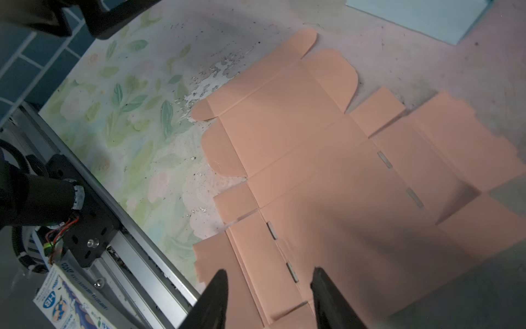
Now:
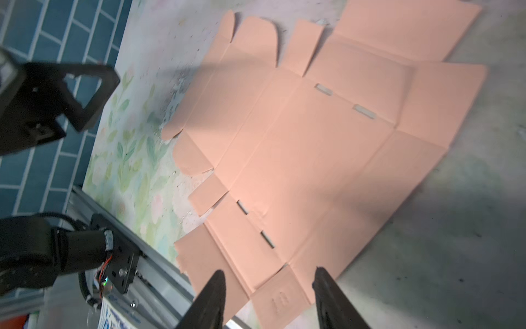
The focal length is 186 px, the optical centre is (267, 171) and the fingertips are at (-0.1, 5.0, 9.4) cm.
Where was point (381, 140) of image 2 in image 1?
[422, 229]
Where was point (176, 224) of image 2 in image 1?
[181, 214]
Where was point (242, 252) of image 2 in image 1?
[263, 275]
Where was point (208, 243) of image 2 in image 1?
[229, 255]
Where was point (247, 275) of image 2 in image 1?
[265, 300]
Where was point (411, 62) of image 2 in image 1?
[464, 178]
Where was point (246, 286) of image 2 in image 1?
[263, 313]
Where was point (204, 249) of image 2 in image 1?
[224, 260]
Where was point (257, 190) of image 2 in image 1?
[293, 221]
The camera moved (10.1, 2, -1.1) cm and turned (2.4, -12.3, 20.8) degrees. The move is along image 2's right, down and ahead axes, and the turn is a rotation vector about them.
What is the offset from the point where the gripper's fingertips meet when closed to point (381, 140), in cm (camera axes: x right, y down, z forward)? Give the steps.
Same point in image 1: (422, 229)
Lens distortion: small
Corrected for the turn = (422, 229) rotated by (-2.4, 12.3, -20.8) degrees = (524, 170)
Shift in x = 524 - 381 = 143 px
Pixels from centre = 524 - 267 = 257 px
Depth = (focal length * move right - pixels from centre * move ahead) / shift = (186 * 10.1 - 257 * (-1.1)) / 143 = (1878.6 - (-282.7)) / 143 = 2161.3 / 143 = 15.1 cm
Right of the camera = (x - centre x) * depth / focal length = (381 - 267) * 15.1 / 186 = 9.3 cm
Down from the camera = (y - centre y) * depth / focal length = (140 - 171) * 15.1 / 186 = -2.5 cm
From the fingertips = (right, down, depth) - fingertips = (9.3, -2.5, 15.1) - (-0.1, 5.0, 9.4) = (9.4, -7.5, 5.7) cm
Between the fingers? no
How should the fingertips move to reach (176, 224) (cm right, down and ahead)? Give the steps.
Same point in image 1: (181, 214)
Lens distortion: small
Corrected for the turn = (181, 214) rotated by (-2.4, 12.3, -20.8) degrees = (245, 239)
Shift in x = 245 - 176 = 69 px
Pixels from centre = 245 - 267 = -22 px
Depth = (focal length * move right - pixels from centre * move ahead) / shift = (186 * 10.1 - (-22) * (-1.1)) / 69 = (1878.6 - 24.2) / 69 = 1854.4 / 69 = 26.9 cm
Right of the camera ~ -13.3 cm
Down from the camera ~ 7.1 cm
From the fingertips = (right, down, depth) - fingertips = (-13.3, 7.1, 26.9) - (-0.1, 5.0, 9.4) = (-13.2, 2.1, 17.5) cm
Between the fingers? no
